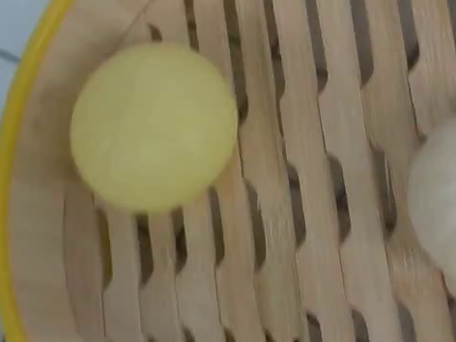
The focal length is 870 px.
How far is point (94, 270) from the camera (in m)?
0.30
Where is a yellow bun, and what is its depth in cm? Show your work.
Position in the image: (154, 122)
Opposite edges: (114, 205), (191, 51)
Span in pixels = √((191 − 114)² + (205 − 51)²) = 172 px
True span ≈ 5.3 cm
Distance from the camera = focal length × true span ÷ span in pixels = 870 × 5.3 ÷ 172 = 26.8 cm
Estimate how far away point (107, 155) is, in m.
0.27
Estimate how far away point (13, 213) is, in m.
0.28
